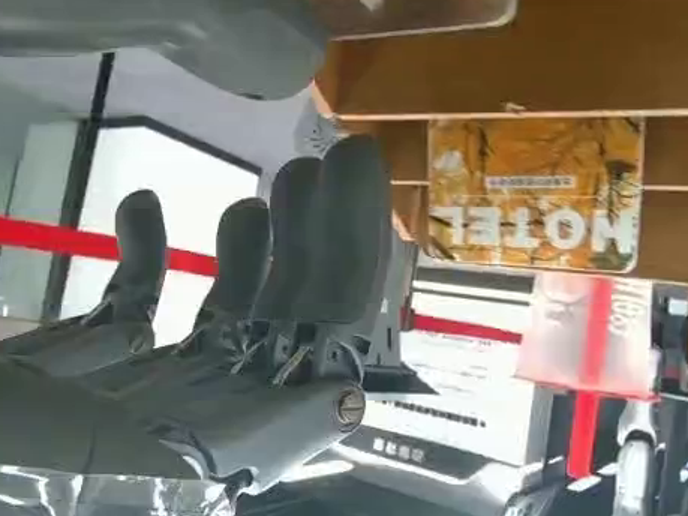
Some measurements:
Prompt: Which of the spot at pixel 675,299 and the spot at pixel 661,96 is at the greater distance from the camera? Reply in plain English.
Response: That would be the spot at pixel 675,299.

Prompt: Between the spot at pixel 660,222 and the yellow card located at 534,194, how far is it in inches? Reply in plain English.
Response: My estimate is 1.4 inches.

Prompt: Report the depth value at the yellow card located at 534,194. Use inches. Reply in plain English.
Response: Close to 6.7 inches.

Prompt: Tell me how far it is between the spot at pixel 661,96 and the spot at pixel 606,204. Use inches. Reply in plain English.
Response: Looks like 1.3 inches.

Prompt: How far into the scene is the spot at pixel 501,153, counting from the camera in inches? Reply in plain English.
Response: Its depth is about 6.8 inches.

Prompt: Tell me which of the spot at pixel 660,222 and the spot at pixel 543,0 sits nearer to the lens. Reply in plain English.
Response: Looks like the spot at pixel 543,0.

